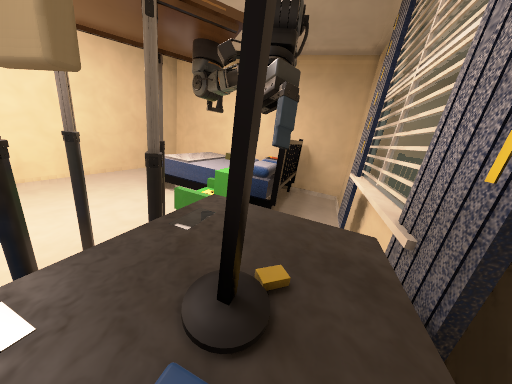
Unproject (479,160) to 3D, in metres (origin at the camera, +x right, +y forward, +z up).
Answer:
(0.507, 0.412, 0.071)

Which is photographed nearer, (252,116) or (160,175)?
(252,116)

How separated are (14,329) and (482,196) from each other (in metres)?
0.798

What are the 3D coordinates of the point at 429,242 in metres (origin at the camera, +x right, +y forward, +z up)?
(0.494, 0.517, -0.144)

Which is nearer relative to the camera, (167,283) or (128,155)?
(167,283)

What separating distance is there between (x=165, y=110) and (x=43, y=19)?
16.480 feet

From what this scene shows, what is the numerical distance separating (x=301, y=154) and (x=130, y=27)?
3.541m

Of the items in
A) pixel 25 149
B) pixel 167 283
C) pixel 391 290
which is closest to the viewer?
pixel 167 283

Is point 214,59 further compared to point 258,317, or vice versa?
point 214,59

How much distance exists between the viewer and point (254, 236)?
0.474 m

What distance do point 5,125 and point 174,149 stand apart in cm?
290.3

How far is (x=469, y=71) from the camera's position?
0.527 meters

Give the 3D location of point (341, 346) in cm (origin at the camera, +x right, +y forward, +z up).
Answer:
(11.4, 24.3, -20.6)

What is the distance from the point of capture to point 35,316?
0.226m

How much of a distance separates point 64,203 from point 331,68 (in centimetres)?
464.2

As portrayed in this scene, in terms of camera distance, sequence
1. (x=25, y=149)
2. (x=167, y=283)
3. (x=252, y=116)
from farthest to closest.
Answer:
1. (x=25, y=149)
2. (x=167, y=283)
3. (x=252, y=116)

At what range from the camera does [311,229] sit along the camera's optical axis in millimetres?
558

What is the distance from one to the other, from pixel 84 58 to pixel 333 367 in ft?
14.902

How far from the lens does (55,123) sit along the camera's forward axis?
2761 millimetres

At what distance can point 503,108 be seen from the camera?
1.285ft

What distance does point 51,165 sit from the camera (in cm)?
282.6

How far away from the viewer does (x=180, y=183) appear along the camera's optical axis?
299.7 cm

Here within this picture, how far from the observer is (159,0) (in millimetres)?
551
